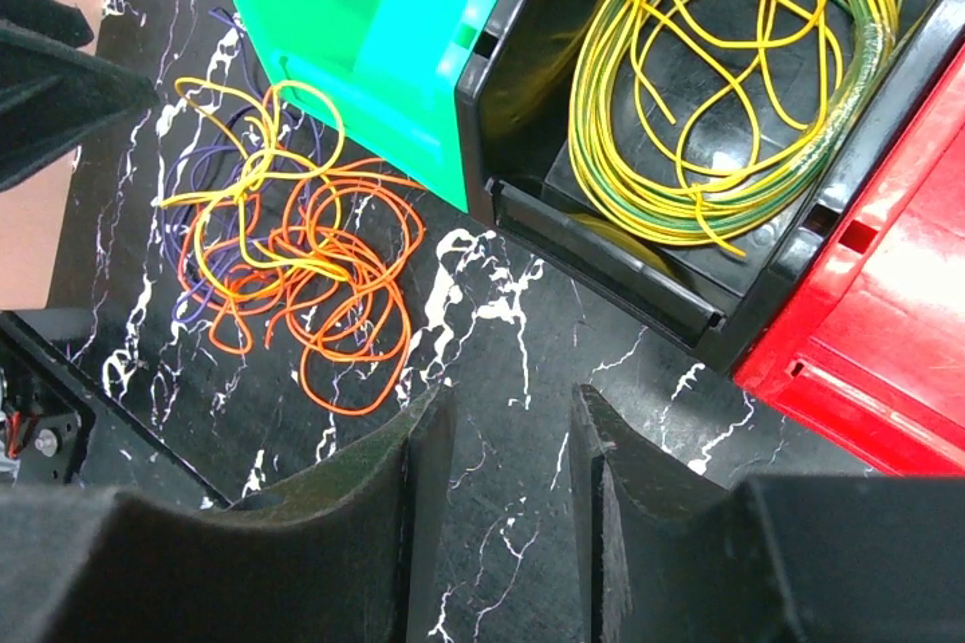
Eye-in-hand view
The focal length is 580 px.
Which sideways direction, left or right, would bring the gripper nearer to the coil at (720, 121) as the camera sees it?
right
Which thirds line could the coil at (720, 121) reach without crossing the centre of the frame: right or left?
right
